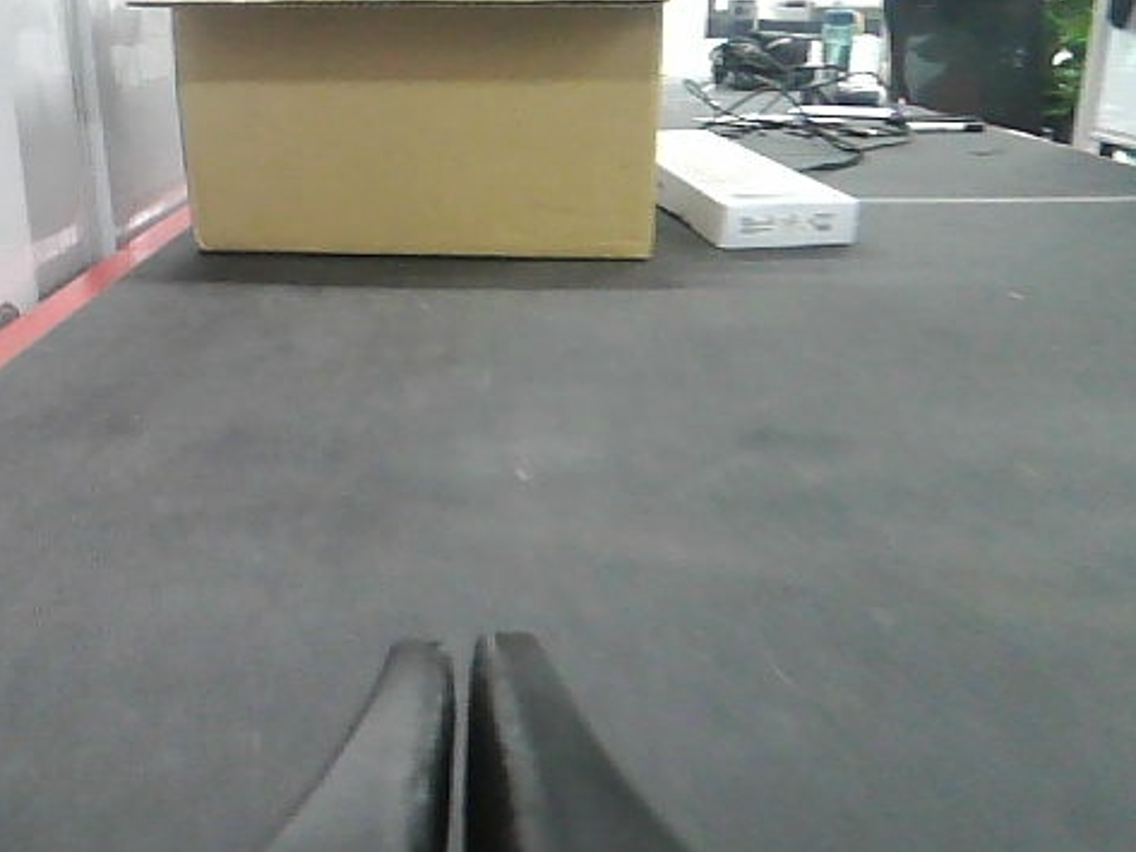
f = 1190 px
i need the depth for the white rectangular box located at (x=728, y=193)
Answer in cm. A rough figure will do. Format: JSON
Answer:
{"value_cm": 123}
